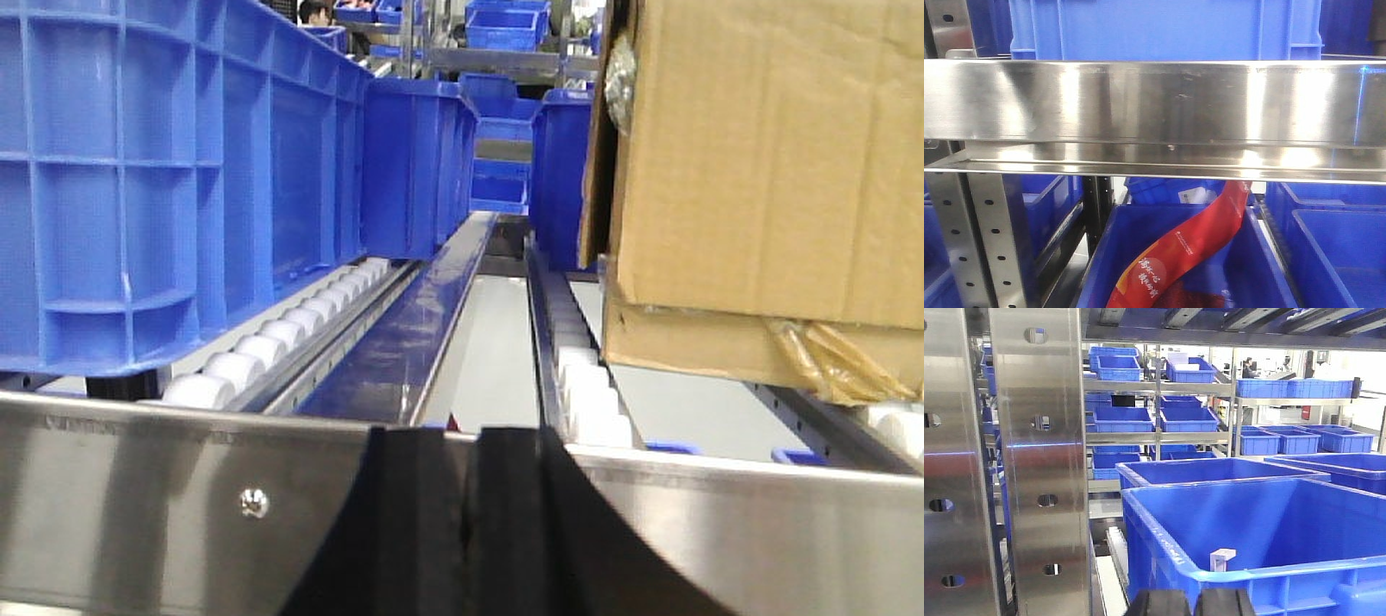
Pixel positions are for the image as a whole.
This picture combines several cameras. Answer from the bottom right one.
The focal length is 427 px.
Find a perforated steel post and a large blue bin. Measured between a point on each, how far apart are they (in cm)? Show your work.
Perforated steel post: pixel (1039, 481), depth ≈ 26.3 cm
Large blue bin: pixel (1333, 567), depth ≈ 29.3 cm
Difference in the image plane ≈ 19.9 cm
Depth difference = 29.3 − 26.3 = 3.0 cm
Straight-line distance = √(difference in the image plane² + depth difference²) = √(19.9² + 3.0²) = 20.1 cm
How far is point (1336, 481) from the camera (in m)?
0.93
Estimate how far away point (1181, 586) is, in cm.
31.5
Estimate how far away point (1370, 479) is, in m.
0.82
